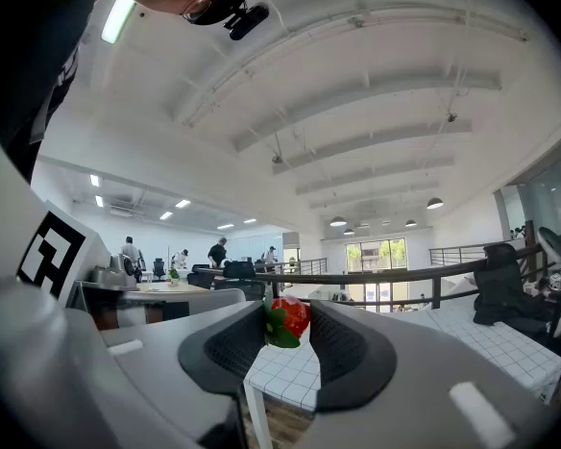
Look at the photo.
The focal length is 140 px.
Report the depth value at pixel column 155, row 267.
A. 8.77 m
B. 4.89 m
B
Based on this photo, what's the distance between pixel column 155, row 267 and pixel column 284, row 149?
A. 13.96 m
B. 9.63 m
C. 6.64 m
C
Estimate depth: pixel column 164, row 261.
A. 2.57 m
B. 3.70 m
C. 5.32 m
C
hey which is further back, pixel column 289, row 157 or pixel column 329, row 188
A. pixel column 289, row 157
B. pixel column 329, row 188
B
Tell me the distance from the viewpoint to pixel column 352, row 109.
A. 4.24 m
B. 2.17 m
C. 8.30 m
B
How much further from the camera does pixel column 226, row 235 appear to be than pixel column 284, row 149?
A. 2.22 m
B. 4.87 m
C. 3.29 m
C
